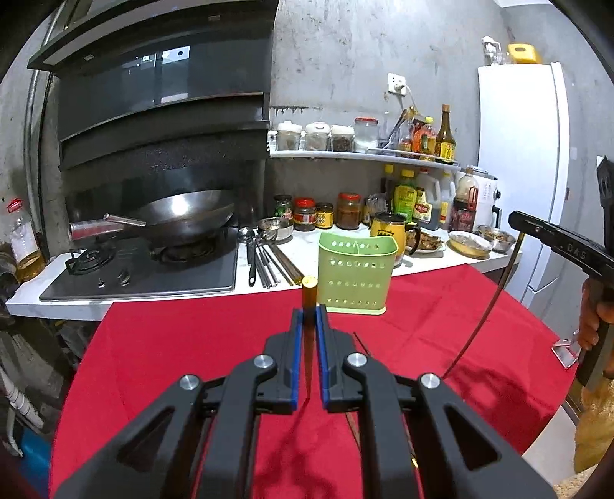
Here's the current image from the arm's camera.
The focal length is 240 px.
width of the pale green slotted utensil holder:
0.13 m
the red cloth camera distance:
0.33 m
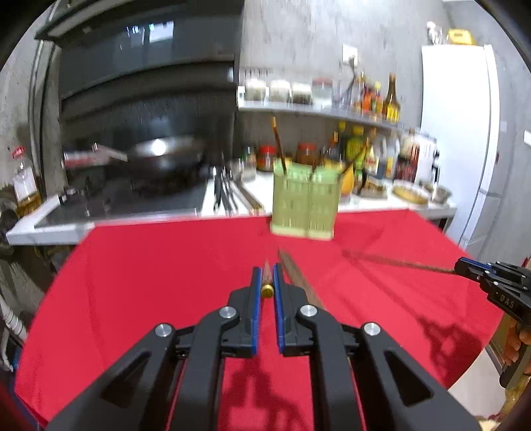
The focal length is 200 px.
width of the green utensil basket:
0.13 m
the red cloth camera distance:
0.28 m
